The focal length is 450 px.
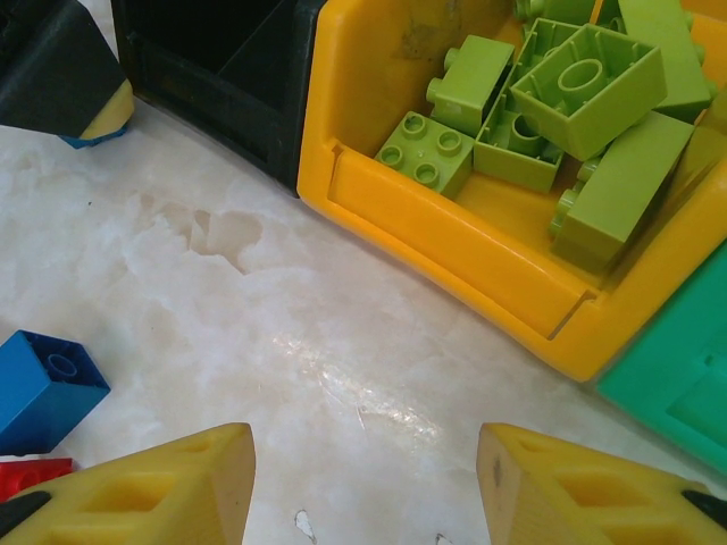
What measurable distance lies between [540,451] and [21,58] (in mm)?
219

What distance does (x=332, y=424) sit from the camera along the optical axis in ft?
0.567

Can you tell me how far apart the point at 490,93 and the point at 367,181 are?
0.192 ft

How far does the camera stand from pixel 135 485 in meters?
0.070

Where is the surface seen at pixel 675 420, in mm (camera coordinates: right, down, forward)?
(78, 36, 111)

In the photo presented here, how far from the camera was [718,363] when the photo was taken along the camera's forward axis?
99mm

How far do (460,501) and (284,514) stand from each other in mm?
65

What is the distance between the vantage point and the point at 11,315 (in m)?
0.227

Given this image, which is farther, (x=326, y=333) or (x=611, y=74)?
(x=326, y=333)

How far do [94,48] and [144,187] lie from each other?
0.070 meters

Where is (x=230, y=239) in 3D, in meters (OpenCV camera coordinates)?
(-0.063, -0.018, 0.212)

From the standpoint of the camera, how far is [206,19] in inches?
8.89

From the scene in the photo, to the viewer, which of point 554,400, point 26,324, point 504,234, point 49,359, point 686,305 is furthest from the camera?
point 26,324

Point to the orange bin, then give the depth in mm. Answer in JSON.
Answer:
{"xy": [453, 244], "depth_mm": 141}

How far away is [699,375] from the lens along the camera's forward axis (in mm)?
102

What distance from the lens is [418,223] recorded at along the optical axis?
14.6 cm

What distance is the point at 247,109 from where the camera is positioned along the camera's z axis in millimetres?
174

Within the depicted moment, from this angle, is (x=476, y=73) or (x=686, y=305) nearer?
(x=686, y=305)
